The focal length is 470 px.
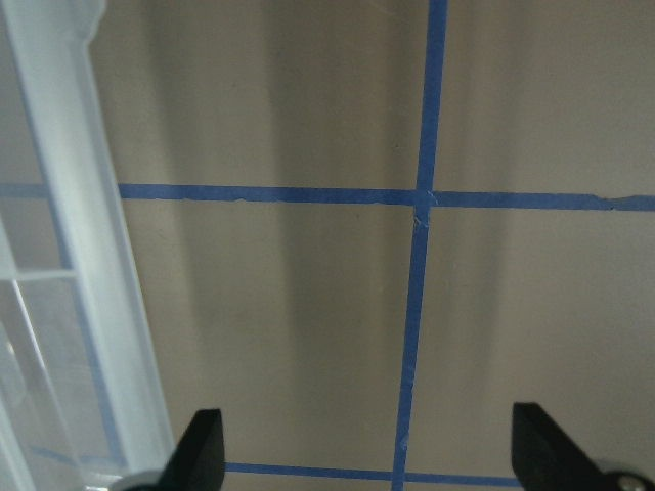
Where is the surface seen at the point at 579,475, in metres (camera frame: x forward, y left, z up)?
(0.109, -0.057, -0.054)

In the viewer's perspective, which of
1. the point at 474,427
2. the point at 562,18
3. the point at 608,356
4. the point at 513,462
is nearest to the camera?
the point at 513,462

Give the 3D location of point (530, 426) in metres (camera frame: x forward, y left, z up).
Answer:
(0.133, -0.055, -0.052)

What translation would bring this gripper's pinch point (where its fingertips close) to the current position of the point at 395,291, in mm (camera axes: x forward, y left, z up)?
(162, -31, 27)

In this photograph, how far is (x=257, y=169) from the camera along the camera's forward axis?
294 mm

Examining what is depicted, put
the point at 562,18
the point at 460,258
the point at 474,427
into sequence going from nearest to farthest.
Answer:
1. the point at 562,18
2. the point at 460,258
3. the point at 474,427

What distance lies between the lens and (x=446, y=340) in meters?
0.334

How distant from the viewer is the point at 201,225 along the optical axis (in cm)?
31.2

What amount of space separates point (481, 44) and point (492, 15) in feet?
0.049

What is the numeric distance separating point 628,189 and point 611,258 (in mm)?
46

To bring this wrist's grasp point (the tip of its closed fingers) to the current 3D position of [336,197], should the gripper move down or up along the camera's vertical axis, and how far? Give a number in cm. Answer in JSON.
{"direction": "up", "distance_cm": 8.8}

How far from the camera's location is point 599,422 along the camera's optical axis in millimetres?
355

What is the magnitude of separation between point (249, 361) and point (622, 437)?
0.290 meters

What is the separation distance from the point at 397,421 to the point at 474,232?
165 millimetres

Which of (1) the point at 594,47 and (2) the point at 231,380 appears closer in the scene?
(1) the point at 594,47

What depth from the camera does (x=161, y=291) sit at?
33.3 centimetres

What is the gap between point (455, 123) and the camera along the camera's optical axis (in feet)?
0.904

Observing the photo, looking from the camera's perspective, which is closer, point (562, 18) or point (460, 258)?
point (562, 18)

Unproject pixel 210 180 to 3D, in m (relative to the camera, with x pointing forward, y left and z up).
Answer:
(0.299, 0.078, 0.039)

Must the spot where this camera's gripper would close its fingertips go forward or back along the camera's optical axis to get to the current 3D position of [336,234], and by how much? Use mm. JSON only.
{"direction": "forward", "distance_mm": 148}

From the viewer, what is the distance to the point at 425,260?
1.022ft

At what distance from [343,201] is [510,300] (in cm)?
13.2

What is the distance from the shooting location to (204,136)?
0.945ft

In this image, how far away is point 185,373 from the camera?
0.361 m

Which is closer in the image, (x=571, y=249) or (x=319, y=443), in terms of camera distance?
(x=571, y=249)

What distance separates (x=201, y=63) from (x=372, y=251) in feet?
0.504

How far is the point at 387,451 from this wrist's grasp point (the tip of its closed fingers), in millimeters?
248
